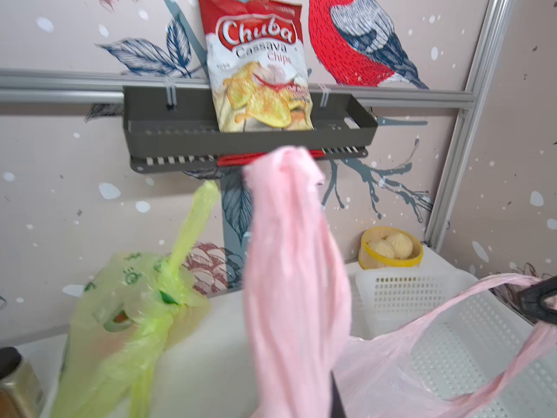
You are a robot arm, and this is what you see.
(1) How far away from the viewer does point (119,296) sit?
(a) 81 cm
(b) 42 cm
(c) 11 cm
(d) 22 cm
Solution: b
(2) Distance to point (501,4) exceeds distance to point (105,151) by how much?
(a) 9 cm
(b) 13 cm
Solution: a
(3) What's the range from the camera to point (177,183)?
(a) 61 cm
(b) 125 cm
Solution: a
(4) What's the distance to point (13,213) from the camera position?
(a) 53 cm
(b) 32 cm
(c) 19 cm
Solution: a
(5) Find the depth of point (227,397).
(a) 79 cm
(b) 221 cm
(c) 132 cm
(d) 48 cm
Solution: d
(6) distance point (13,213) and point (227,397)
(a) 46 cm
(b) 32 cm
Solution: a
